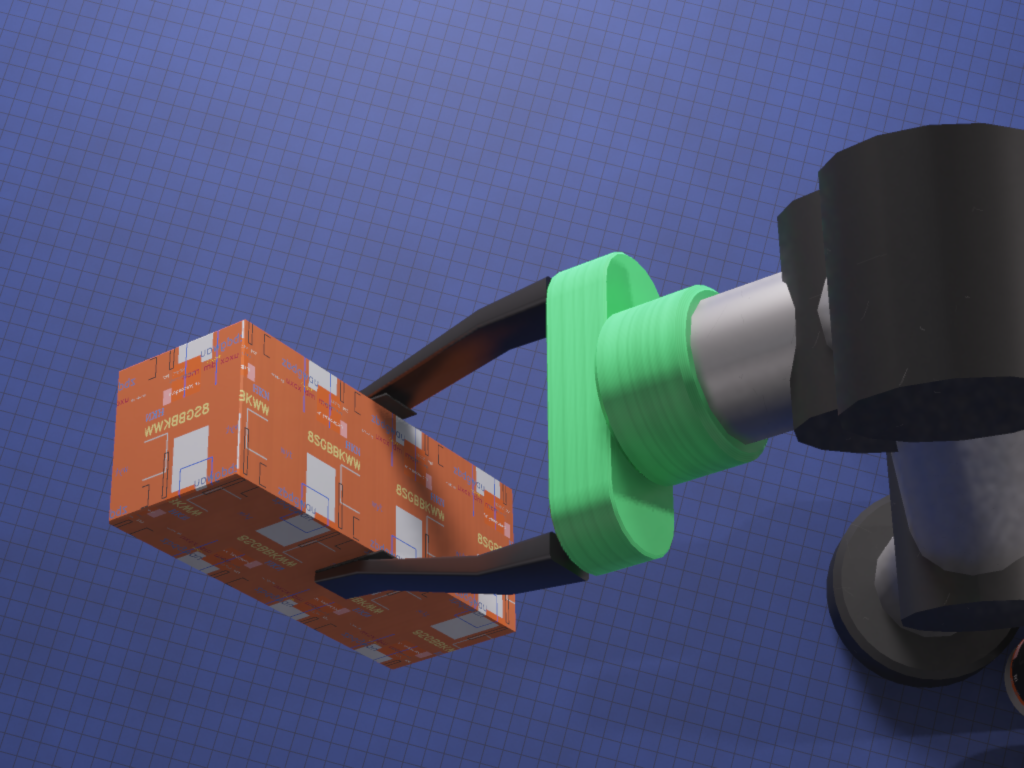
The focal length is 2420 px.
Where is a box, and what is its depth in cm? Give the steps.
Position in the image: (301, 492)
Endpoints: (265, 603), (369, 399)
Size in the image = sqrt((369 - 265)^2 + (603 - 399)^2) = 229 px
Real size ≈ 10.0 cm
Depth = focal length * real size / size in the image = 2420 * 10.0 / 229 = 105.7 cm
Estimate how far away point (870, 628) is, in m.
1.274
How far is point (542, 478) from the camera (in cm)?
133.2
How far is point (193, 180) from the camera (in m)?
1.381
